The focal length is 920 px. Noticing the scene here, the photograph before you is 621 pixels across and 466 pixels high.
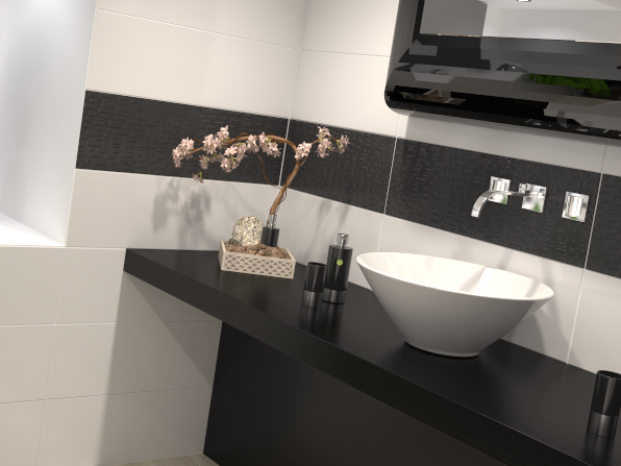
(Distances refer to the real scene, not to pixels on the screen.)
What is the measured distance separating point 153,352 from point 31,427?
1.70 feet

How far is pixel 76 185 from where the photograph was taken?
325 cm

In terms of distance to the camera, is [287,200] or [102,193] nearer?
[102,193]

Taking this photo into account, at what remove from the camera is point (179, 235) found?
3.55m

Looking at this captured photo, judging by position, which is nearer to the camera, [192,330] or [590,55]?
[590,55]

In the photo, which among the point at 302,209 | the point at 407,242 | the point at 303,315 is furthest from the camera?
the point at 302,209

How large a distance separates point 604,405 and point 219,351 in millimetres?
2005

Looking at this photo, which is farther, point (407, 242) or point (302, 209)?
point (302, 209)

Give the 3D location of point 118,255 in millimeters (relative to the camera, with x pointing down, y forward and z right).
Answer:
(83, 3410, -708)

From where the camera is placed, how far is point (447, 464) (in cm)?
279

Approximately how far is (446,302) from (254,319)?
0.65 m

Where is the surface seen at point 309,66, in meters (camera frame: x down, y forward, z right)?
(-0.67, 3.67, 0.00)

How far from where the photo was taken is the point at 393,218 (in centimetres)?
327

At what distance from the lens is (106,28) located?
10.5 ft

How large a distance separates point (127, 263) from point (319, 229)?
2.43 ft

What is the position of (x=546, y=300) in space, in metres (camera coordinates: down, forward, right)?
(0.18, 2.48, 0.63)

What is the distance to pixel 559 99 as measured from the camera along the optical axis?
8.09ft

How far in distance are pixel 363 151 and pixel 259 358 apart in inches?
34.6

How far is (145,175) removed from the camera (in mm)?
3412

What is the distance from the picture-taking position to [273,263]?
3.31 meters

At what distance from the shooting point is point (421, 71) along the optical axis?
9.34 feet

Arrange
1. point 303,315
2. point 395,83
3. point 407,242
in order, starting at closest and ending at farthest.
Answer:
point 303,315, point 395,83, point 407,242

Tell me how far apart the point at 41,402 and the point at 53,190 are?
76 centimetres
